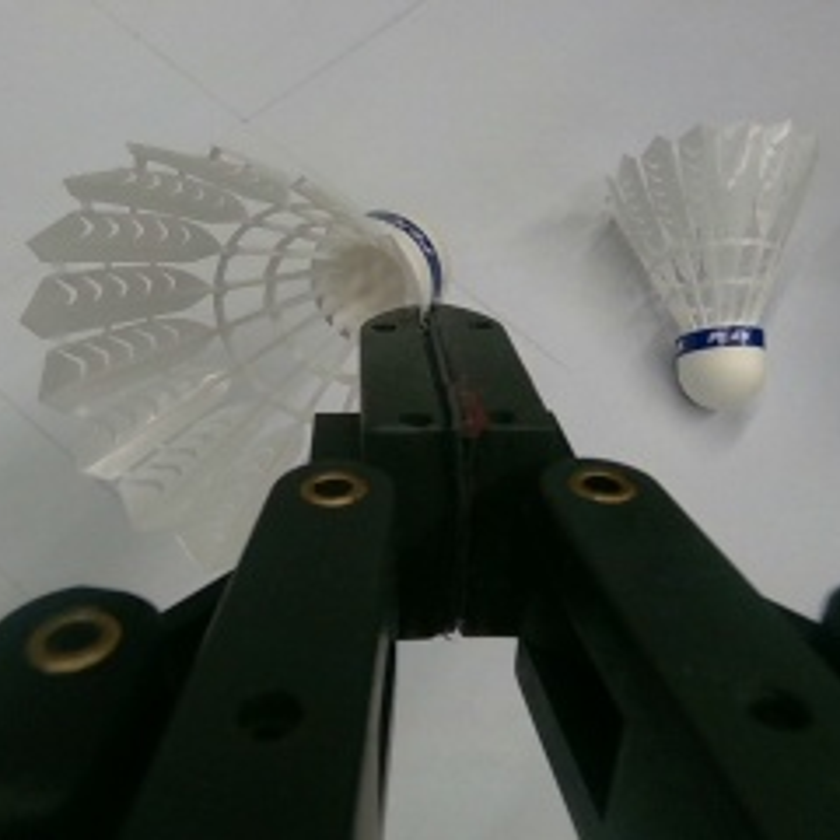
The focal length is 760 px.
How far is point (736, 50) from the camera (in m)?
0.329
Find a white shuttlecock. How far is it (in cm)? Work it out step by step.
Location: (708, 197)
Edge pixels: (629, 239), (776, 272)
Apparent span = sqrt((776 - 629)**2 + (272 - 239)**2) = 151 px
Actual span ~ 4.5 cm
Depth = focal length * actual span / apparent span = 760 * 4.5 / 151 = 22.6 cm
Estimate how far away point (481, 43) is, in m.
0.298
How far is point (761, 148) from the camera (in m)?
0.217
